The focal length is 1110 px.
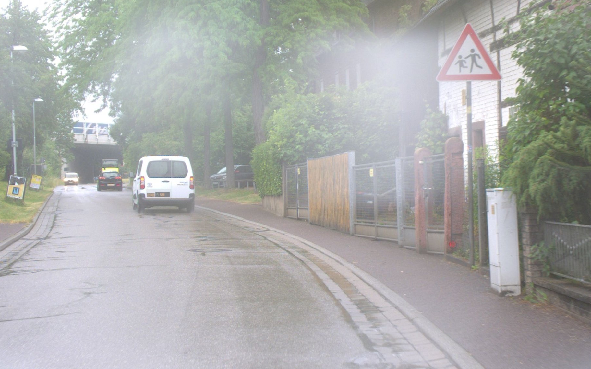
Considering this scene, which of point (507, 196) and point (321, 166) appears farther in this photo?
point (321, 166)

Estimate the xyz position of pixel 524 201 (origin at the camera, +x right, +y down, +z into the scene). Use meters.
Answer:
(2.29, 0.17, 11.14)

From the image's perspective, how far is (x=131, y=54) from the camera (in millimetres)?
57133

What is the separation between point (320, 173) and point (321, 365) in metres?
18.2

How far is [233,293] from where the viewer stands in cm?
1273

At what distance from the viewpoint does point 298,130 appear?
100.0 ft

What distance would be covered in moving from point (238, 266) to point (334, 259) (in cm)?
192

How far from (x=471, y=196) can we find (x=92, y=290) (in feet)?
18.8

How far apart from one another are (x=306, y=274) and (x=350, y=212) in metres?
8.42

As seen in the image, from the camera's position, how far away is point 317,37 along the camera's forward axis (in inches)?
1509

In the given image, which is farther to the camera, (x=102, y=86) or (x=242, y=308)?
(x=102, y=86)

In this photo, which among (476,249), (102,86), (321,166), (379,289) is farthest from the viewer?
(102,86)

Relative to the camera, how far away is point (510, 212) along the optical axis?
11262 mm

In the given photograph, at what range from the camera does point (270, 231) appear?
24.7 metres

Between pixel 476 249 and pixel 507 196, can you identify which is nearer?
pixel 507 196

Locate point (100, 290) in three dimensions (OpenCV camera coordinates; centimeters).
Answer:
(-230, 124, 1311)

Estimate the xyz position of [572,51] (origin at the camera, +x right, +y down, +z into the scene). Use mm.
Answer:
(2848, -1360, 11431)

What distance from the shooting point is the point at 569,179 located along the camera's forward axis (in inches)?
403

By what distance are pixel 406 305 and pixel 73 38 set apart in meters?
57.1

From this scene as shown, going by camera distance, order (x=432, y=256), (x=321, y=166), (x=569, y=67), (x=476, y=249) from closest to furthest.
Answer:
(x=569, y=67) → (x=476, y=249) → (x=432, y=256) → (x=321, y=166)

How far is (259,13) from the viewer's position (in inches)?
1783

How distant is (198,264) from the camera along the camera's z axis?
16330 mm

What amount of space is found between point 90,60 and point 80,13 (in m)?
3.08
